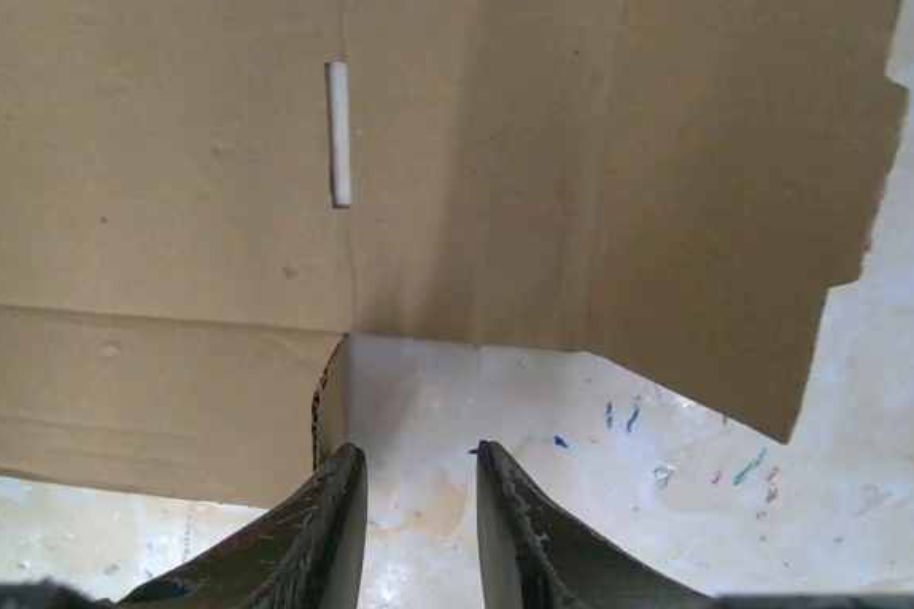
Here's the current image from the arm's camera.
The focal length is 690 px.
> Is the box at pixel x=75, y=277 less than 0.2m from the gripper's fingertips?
yep
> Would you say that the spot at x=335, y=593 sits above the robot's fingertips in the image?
nope
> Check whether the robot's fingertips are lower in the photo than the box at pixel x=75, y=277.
yep
